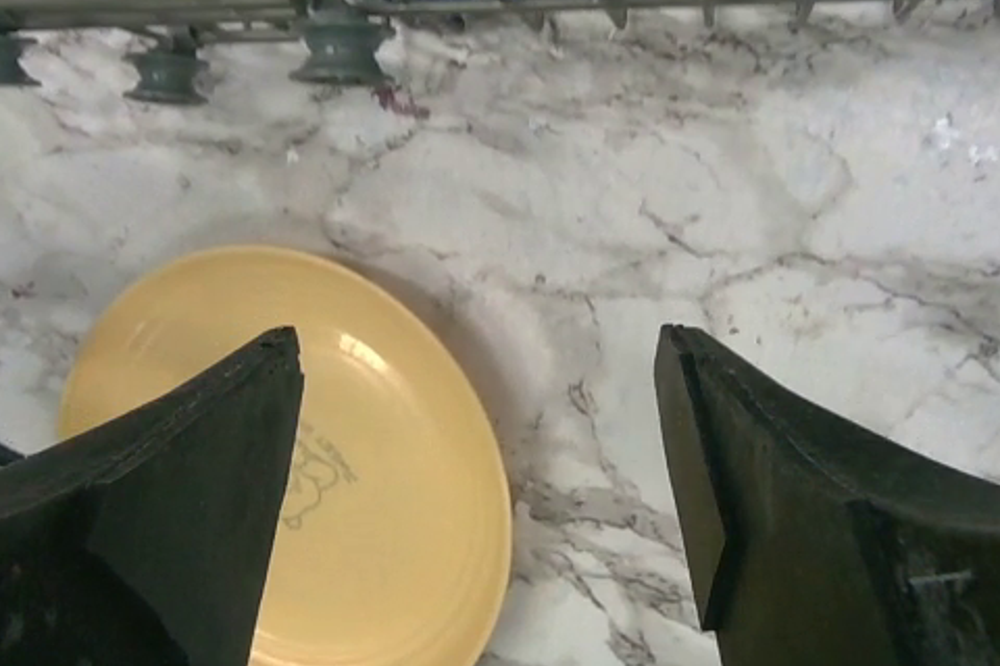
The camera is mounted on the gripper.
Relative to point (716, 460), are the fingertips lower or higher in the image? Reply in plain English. In the image, the fingertips appear higher than point (716, 460).
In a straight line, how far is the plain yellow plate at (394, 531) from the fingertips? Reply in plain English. Looks like 20.5 centimeters.
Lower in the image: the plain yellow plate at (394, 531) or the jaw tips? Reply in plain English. In the image, the plain yellow plate at (394, 531) appears lower than the jaw tips.
